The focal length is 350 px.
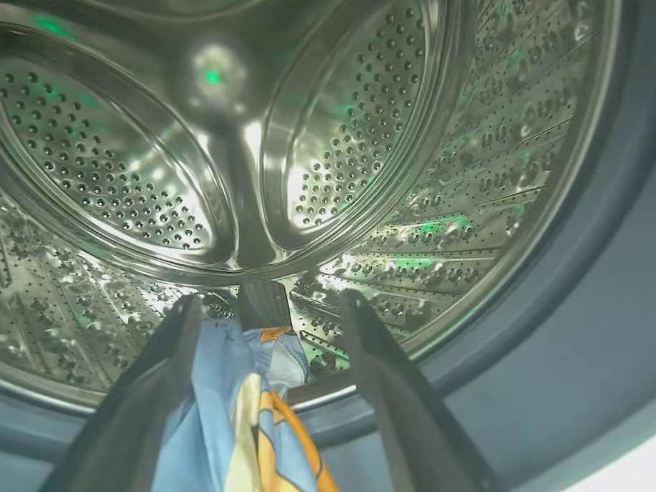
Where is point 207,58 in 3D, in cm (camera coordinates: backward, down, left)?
(-30.4, -17.1, 10.9)

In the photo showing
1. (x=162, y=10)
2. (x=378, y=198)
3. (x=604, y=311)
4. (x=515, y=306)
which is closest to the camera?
(x=604, y=311)

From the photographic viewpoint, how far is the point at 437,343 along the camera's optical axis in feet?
0.639

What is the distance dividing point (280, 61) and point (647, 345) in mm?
324

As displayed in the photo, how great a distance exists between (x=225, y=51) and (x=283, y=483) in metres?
0.327

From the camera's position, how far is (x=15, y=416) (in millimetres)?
142

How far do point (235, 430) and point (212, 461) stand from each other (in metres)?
0.017

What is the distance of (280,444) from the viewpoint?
0.543ft

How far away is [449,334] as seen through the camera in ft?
0.629

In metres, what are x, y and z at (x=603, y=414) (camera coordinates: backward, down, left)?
(-0.131, 0.058, -0.094)

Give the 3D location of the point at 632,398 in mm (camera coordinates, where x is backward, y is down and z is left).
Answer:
(-125, 50, -99)

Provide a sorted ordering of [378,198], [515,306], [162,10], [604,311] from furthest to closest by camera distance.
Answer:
[378,198], [162,10], [515,306], [604,311]

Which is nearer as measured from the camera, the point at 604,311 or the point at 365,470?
the point at 604,311

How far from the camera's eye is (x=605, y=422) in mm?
130

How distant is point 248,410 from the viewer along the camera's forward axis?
0.546 feet

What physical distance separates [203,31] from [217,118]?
79 mm

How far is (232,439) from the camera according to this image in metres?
0.153

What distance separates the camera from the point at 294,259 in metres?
0.429

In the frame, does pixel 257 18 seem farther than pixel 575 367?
Yes

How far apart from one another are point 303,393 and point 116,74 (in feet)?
1.052

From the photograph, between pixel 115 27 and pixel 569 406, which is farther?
pixel 115 27

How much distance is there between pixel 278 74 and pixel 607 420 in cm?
33.4

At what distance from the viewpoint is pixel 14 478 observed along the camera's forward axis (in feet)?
0.412
